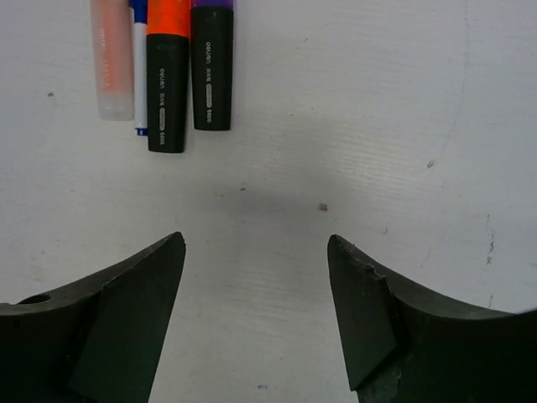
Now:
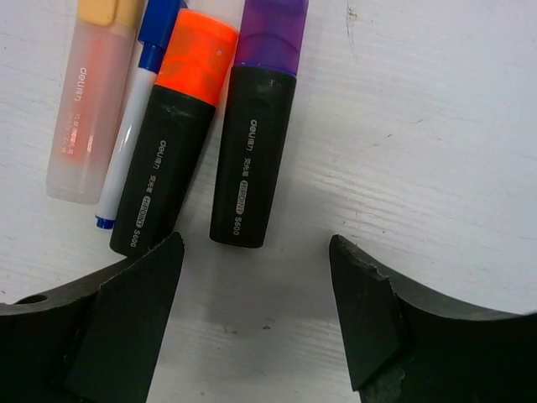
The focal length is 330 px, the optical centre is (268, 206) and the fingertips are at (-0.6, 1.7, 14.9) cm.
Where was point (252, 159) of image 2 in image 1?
[211, 69]
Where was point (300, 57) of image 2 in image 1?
out of view
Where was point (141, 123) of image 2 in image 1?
[146, 60]
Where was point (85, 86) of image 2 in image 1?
[106, 40]
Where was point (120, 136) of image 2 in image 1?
[136, 70]
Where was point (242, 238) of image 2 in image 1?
[214, 124]
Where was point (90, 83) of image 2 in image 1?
[108, 37]
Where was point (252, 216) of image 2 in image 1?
[219, 107]
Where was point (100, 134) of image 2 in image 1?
[123, 69]
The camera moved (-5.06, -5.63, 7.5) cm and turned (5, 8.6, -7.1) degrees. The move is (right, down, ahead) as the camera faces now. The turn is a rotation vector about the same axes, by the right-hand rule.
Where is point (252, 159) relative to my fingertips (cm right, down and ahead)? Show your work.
Match in image 1: (211, 69)
Lens distortion: small
With the camera's turn undone = (211, 69) rotated by (-5, -8.6, 7.1) degrees = (177, 89)
Disparity in x = 177 - 252 = -75 px
Pixels from centre = 177 - 268 = -91 px
Depth = (focal length · move right - pixels from centre · move ahead) / disparity = (330 · (-5.06) - (-91) · 7.5) / (-75) = (-1669.8 - (-682.5)) / (-75) = -987.3 / (-75) = 13.2 cm
Right of the camera = (x - centre x) · depth / focal length = (252 - 268) · 13.2 / 330 = -0.6 cm
Down from the camera = (y - centre y) · depth / focal length = (159 - 206) · 13.2 / 330 = -1.9 cm
From the fingertips = (right, down, depth) - fingertips = (-0.6, -1.9, 13.2) - (-0.6, 1.7, 14.9) = (0.0, -3.6, -1.7) cm
If I closed now, would that point be between the fingertips? no
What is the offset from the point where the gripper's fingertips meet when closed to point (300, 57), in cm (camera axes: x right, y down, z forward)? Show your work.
Match in image 1: out of view, so can't triangulate
Depth ≈ 14.4 cm
Right of the camera = (x - centre x) · depth / focal length = (300 - 268) · 14.4 / 330 = 1.4 cm
Down from the camera = (y - centre y) · depth / focal length = (57 - 206) · 14.4 / 330 = -6.5 cm
From the fingertips = (right, down, depth) - fingertips = (1.4, -6.5, 14.4) - (-0.6, 1.7, 14.9) = (2.0, -8.2, -0.5) cm
If I closed now, would that point be between the fingertips? no
